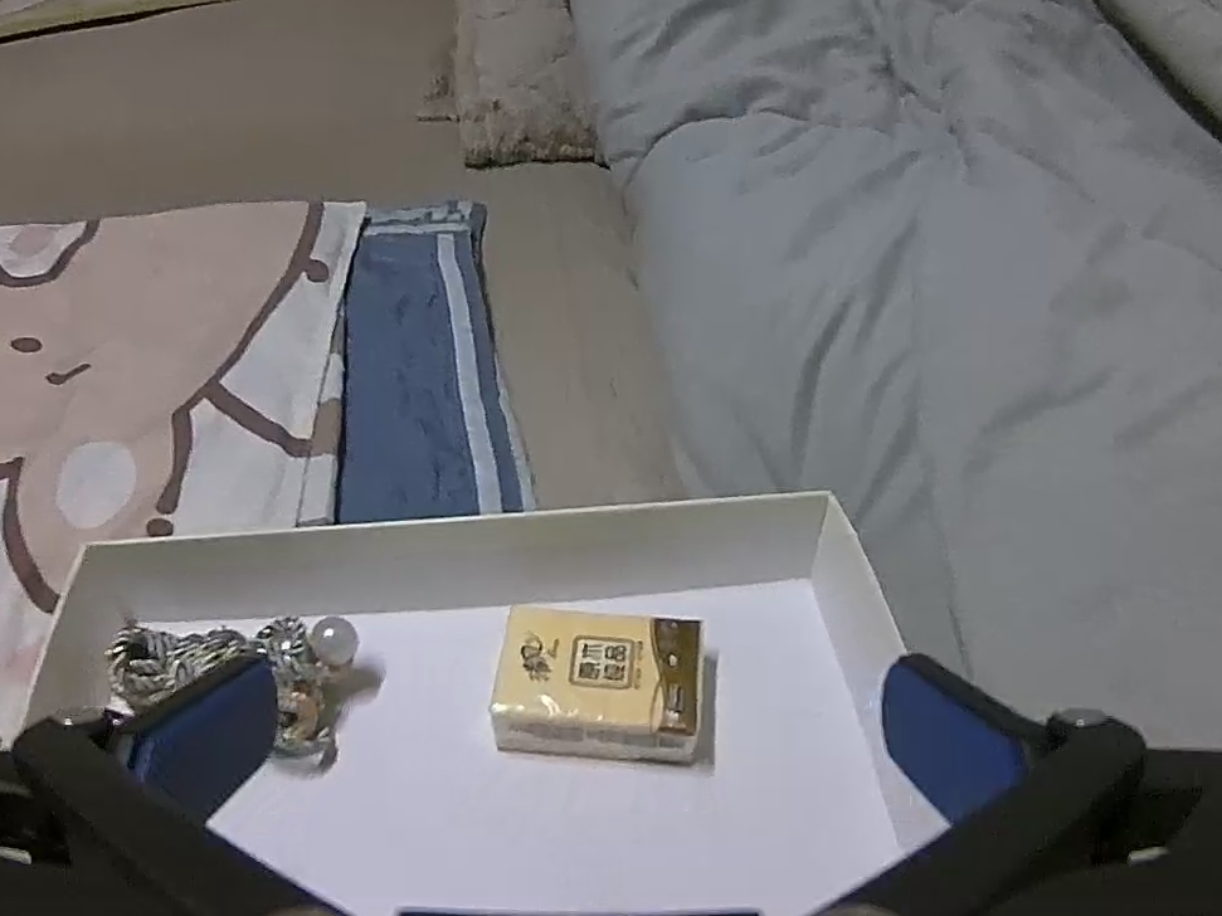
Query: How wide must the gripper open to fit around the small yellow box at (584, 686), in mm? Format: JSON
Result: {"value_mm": 76}
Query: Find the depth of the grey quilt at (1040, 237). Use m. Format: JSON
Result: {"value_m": 0.380}
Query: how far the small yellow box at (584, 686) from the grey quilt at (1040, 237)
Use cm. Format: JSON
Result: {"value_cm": 27.7}
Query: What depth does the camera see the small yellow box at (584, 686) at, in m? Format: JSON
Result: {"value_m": 0.329}
